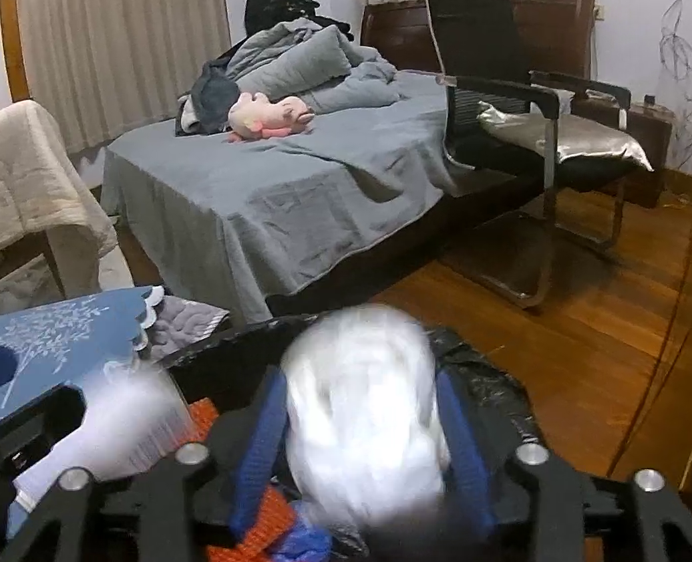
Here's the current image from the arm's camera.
Now determine: the point at 278,403 or the point at 61,87, which is farther from the camera?
(a) the point at 61,87
(b) the point at 278,403
Answer: (a)
How far does the point at 550,506 lie from the point of view of this shot?
(a) 2.4 inches
(b) 4.9 inches
(c) 20.0 inches
(d) 9.9 inches
Answer: (a)
From this vantage point, how far off is the point at 367,387?
(a) 9.7 inches
(b) 4.7 inches
Answer: (b)
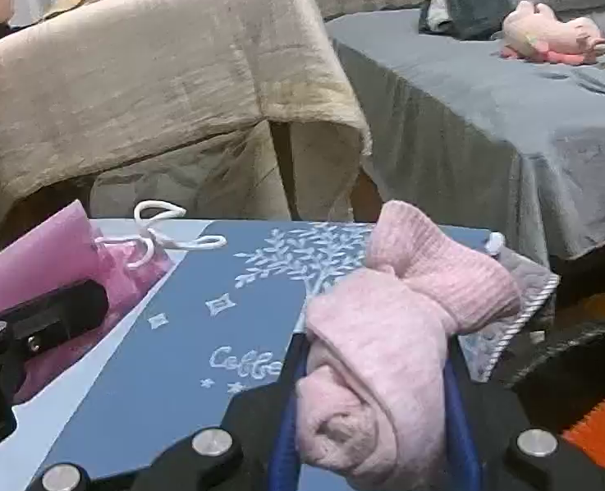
Now determine: the point at 79,183 or the point at 165,357, which is farther from the camera?
(a) the point at 165,357
(b) the point at 79,183
Answer: (b)
How far does the point at 382,382 lie from the point of view of this shot?
(a) 3.6 inches
(b) 1.9 inches
Answer: (a)
From this vantage point, how far off is the point at 283,287?
(a) 19.0 inches
(b) 39.3 inches
Answer: (a)
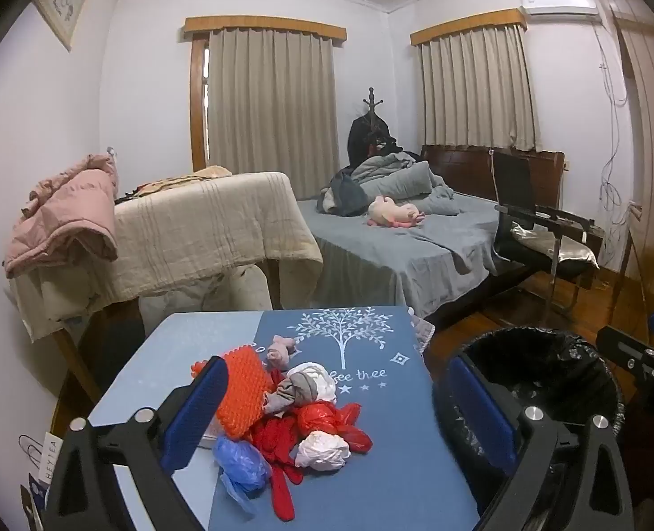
Now determine: the point at 406,498 or the point at 226,132, which is farther from the camera?
(a) the point at 226,132
(b) the point at 406,498
Answer: (a)
How far does the point at 423,292 lie from the point of view of this shot?
(a) 79.8 inches
(b) 41.9 inches
Answer: (b)
From this vantage point, how far off is the point at 330,141?
(a) 215.7 inches
(b) 114.4 inches
Answer: (b)
